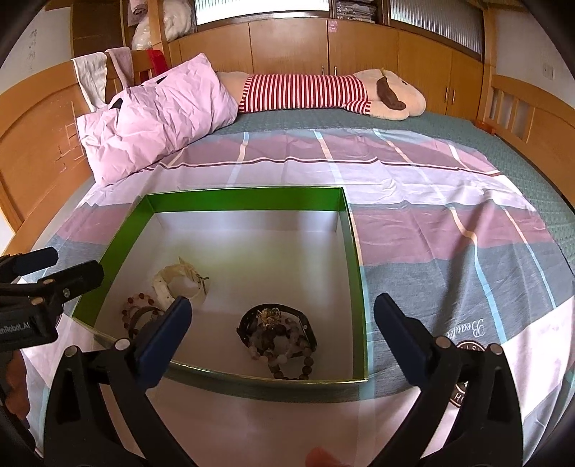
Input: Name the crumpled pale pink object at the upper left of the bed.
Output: A pillow
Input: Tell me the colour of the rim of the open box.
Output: The rim of the box is green.
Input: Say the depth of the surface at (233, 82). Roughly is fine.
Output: The range from the camera to the surface at (233, 82) is 744 millimeters.
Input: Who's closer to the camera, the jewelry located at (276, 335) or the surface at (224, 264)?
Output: Of the jewelry located at (276, 335) and the surface at (224, 264), the shallower in depth is the jewelry located at (276, 335).
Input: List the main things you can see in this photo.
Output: Bed, bedspread, open box, jewelry, pillow, striped bolster, wooden cabinets, black gripper parts
